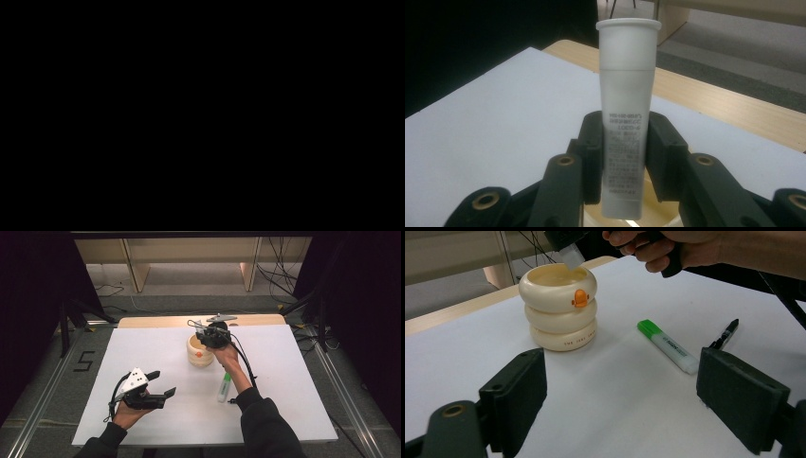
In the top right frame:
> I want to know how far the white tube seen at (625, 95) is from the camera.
Approximately 8.2 cm.
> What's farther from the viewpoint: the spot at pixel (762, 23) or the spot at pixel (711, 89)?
The spot at pixel (762, 23) is the more distant one.
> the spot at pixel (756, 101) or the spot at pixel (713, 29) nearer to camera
The spot at pixel (756, 101) is nearer.
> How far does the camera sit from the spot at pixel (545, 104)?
Approximately 34.0 cm.
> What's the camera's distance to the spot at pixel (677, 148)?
About 7.2 cm from the camera.
